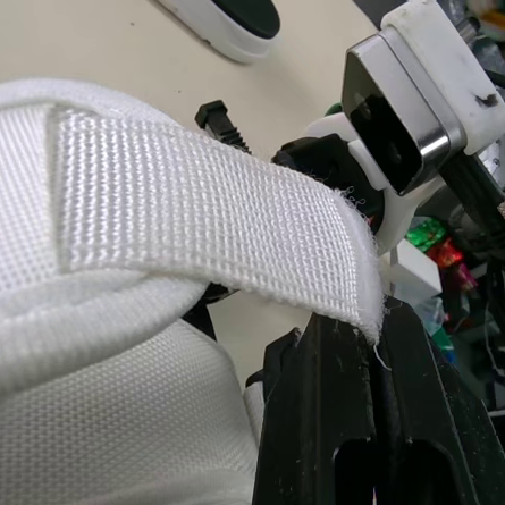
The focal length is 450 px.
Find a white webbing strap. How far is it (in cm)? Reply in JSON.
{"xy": [153, 198], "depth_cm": 6.3}
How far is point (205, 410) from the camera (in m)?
0.127
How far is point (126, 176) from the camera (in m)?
0.063
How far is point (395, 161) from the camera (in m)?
0.133
